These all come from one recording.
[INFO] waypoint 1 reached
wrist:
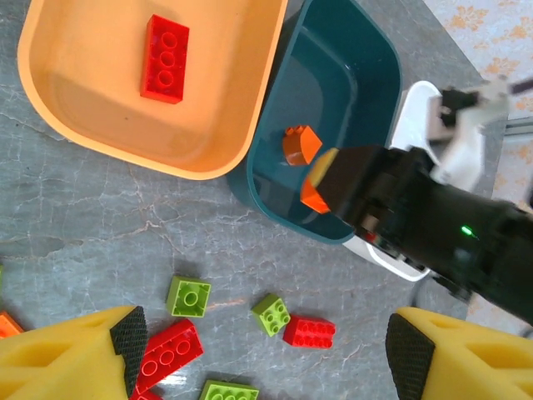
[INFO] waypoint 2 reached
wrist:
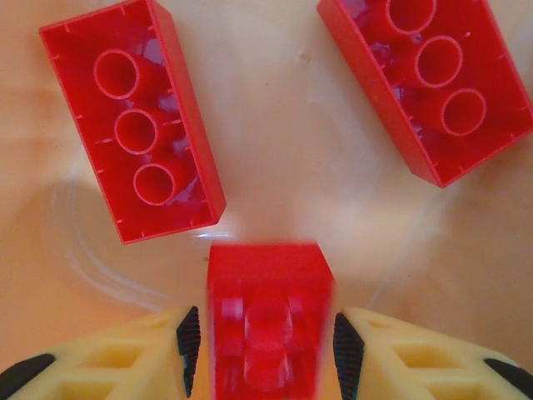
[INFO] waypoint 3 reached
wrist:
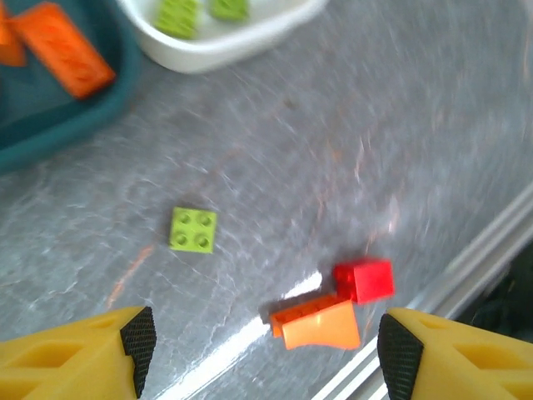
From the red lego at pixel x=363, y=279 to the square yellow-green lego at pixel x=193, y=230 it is 0.148 meters.
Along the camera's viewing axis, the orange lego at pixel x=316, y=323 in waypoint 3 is 0.262 meters out.
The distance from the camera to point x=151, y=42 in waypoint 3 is 0.220 meters.
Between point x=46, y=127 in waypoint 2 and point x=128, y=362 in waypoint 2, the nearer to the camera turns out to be point x=128, y=362 in waypoint 2.
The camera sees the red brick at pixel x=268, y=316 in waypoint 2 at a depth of 0.088 meters.
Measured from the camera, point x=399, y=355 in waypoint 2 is 0.066 meters away.
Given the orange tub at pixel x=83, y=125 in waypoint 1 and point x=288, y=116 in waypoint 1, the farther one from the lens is point x=288, y=116 in waypoint 1.
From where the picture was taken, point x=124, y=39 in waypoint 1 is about 0.273 meters away.
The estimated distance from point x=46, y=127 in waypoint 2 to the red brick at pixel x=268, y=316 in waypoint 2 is 0.090 meters.
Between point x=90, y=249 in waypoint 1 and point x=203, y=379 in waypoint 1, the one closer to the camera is point x=90, y=249 in waypoint 1.
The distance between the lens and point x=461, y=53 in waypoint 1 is 0.589 meters.
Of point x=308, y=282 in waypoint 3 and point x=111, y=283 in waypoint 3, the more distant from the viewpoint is point x=308, y=282 in waypoint 3.
